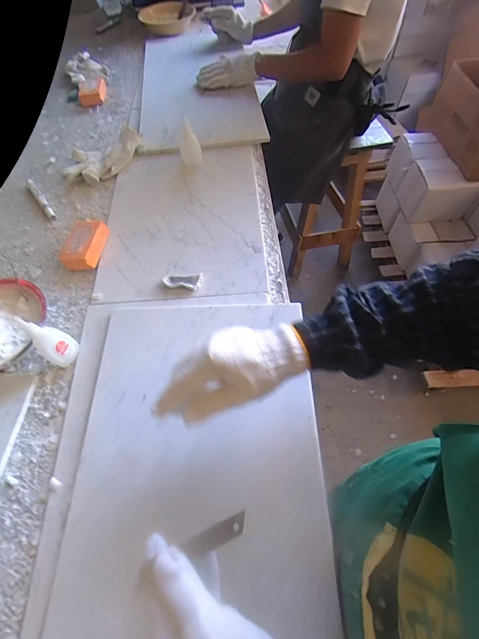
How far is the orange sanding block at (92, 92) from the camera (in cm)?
86.0
